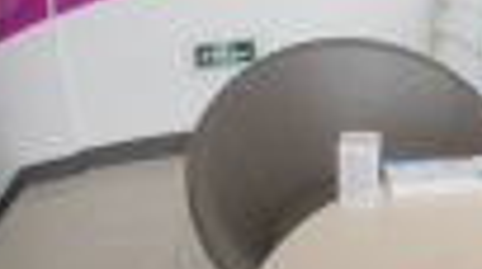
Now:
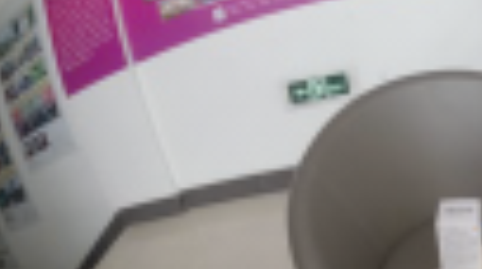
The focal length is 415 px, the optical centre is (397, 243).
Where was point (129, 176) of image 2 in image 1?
[34, 134]
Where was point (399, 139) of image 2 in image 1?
[301, 98]
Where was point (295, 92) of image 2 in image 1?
[201, 55]
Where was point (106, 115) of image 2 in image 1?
[21, 69]
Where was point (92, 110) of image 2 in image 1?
[8, 63]
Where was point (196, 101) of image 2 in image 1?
[105, 58]
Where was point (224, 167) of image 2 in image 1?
[123, 128]
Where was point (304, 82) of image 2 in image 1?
[211, 46]
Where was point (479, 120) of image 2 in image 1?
[380, 87]
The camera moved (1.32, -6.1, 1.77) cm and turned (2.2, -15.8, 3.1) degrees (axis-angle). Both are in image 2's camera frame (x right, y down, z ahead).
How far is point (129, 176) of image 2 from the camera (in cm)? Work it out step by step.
Match in image 1: (34, 134)
Lens distortion: too large to triangulate
Estimated depth ~ 234.2 cm
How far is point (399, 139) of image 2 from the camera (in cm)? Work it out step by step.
Match in image 1: (301, 98)
Lens distortion: too large to triangulate
Estimated depth ~ 101.6 cm
